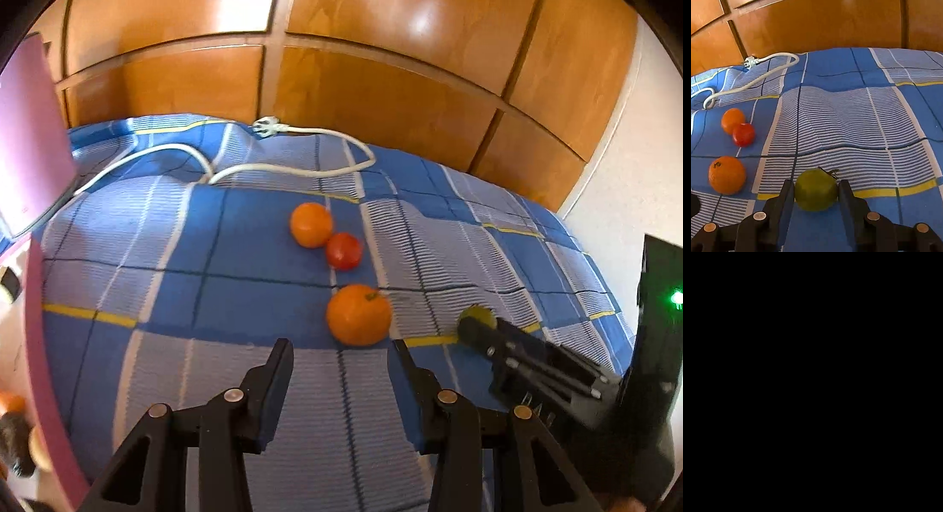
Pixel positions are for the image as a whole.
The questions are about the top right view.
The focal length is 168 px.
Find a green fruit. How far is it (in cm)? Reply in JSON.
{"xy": [816, 189], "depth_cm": 11.2}
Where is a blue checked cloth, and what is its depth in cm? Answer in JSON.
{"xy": [901, 126], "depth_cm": 16.3}
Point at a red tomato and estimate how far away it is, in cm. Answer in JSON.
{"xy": [744, 134], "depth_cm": 18.4}
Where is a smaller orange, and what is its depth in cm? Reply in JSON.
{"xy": [733, 120], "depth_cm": 19.8}
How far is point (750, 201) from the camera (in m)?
0.142
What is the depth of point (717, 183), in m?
0.134
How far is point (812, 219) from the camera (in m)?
0.120
